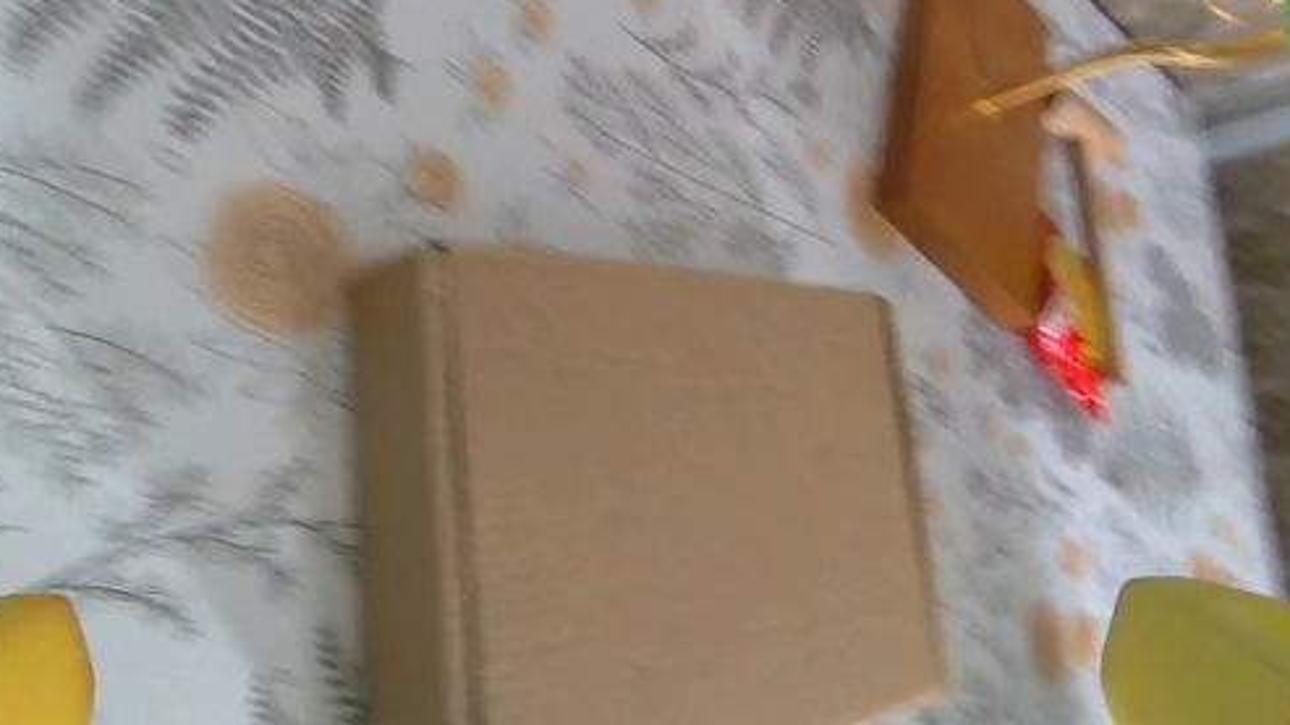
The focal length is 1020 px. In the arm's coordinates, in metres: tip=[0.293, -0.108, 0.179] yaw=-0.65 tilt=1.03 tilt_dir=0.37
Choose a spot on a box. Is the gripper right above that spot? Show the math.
Box: at (647, 564)
Going straight down, the gripper lands at: (70, 653)
Error right in the image ≈ 0.126 m
Error up in the image ≈ 0.022 m
Image right, in the arm's axes = (cos(yaw), sin(yaw)) = (cos(-0.65), sin(-0.65)) = (0.796, -0.605)
Image up, in the arm's axes = (-sin(yaw), cos(yaw)) = (0.605, 0.796)
Move = error right × image right + error up × image up = 0.126 × (0.796, -0.605) + 0.022 × (0.605, 0.796) = (0.114, -0.059) m
Goal = tip + move = (0.293, -0.108) + (0.114, -0.059) = (0.407, -0.167) m
Length of the move = √(0.114² + (-0.059)²) = 0.128 m
Lined up (within 0.02 m)? 0.128 ≥ 0.02, so no
